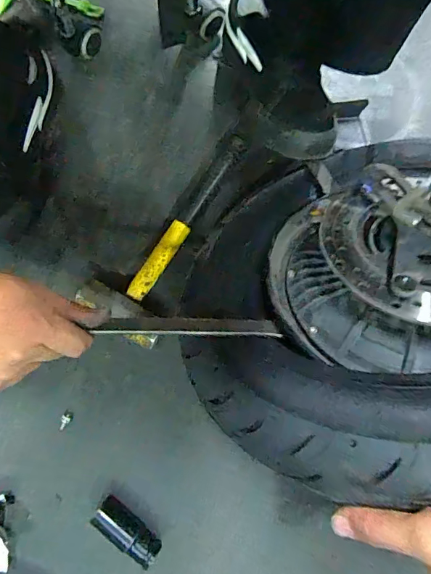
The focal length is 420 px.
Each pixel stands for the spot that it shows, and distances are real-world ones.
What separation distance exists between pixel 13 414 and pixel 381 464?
0.42 meters

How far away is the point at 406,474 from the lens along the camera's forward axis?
26.6 centimetres

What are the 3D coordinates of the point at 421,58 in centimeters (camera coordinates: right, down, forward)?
(31.6, -35.2, 63.3)

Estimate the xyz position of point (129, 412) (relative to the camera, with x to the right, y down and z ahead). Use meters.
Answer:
(-0.104, 0.151, 0.514)

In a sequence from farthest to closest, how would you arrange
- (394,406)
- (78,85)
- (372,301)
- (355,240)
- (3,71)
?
(78,85) > (3,71) > (355,240) > (372,301) > (394,406)

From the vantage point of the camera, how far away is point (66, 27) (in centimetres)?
56.7

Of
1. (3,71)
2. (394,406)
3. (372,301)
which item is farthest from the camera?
(3,71)

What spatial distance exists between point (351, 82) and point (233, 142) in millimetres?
217

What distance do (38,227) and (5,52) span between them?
0.21 meters

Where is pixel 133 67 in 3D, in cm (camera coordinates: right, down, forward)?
(-12.4, -33.4, 61.8)

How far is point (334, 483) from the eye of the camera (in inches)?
11.28

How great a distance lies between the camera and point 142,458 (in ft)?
1.66

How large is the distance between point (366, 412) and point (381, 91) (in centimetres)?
51.9

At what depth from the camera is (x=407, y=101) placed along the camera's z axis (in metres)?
0.62

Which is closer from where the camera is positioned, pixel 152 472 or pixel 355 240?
pixel 355 240

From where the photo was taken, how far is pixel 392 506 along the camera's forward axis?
0.912 ft

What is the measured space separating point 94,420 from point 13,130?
0.37m

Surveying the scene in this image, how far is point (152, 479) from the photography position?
0.50 m

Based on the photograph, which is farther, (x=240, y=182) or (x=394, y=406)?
(x=240, y=182)

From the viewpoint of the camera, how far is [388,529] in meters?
0.27

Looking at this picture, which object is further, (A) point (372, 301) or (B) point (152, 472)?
(B) point (152, 472)

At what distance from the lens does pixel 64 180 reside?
576mm

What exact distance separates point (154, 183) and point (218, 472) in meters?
0.39
